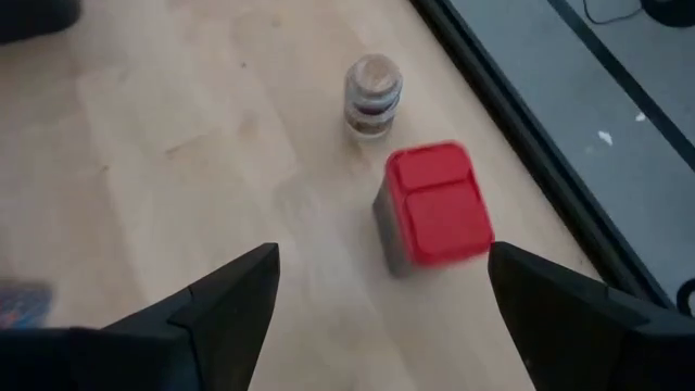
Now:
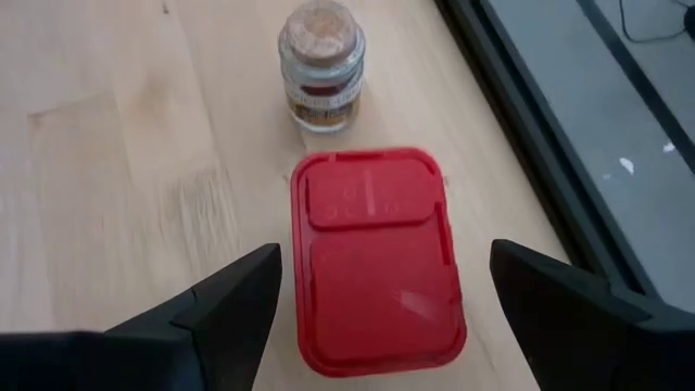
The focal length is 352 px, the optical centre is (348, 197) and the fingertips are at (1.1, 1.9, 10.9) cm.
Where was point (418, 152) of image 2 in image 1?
[455, 142]
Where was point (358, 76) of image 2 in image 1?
[397, 100]
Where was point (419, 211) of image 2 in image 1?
[461, 174]
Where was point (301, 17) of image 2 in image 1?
[361, 68]
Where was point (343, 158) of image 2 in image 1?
[411, 151]
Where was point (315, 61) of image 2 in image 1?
[374, 94]
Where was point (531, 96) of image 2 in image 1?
[506, 89]
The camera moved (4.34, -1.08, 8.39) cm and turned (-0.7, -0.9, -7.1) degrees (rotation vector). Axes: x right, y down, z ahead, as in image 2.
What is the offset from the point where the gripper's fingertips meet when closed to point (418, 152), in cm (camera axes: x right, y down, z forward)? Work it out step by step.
Match in image 1: (455, 142)
Lens distortion: small
Corrected for the turn = (455, 142) rotated by (0.7, 0.9, 7.1) degrees = (468, 151)
Shift in x = 468 − 418 = 50 px
Pixels from centre = 468 − 348 = 120 px
Depth = (focal length × move right − pixels from centre × move ahead) ÷ shift = (352 × 4.34 − 120 × 8.39) ÷ 50 = (1527.68 − 1006.8) ÷ 50 = 520.88 ÷ 50 = 10.4 cm
Right of the camera = (x − centre x) × depth ÷ focal length = (418 − 348) × 10.4 ÷ 352 = 2.1 cm
Down from the camera = (y − centre y) × depth ÷ focal length = (152 − 197) × 10.4 ÷ 352 = -1.3 cm
From the fingertips = (right, down, depth) − fingertips = (2.1, -1.3, 10.4) − (1.1, 1.9, 10.9) = (1.0, -3.2, -0.5) cm
Between the fingers? no
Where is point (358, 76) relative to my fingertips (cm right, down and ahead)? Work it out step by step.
Match in image 1: (397, 100)
Lens distortion: small
Corrected for the turn = (397, 100) rotated by (0.7, 0.9, 7.1) degrees = (415, 102)
Shift in x = 415 − 358 = 57 px
Pixels from centre = 415 − 348 = 67 px
Depth = (focal length × move right − pixels from centre × move ahead) ÷ shift = (352 × 4.34 − 67 × 8.39) ÷ 57 = (1527.68 − 562.13) ÷ 57 = 965.55 ÷ 57 = 16.9 cm
Right of the camera = (x − centre x) × depth ÷ focal length = (358 − 348) × 16.9 ÷ 352 = 0.5 cm
Down from the camera = (y − centre y) × depth ÷ focal length = (76 − 197) × 16.9 ÷ 352 = -5.8 cm
From the fingertips = (right, down, depth) − fingertips = (0.5, -5.8, 16.9) − (1.1, 1.9, 10.9) = (-0.6, -7.7, 6.0) cm
Between the fingers? no
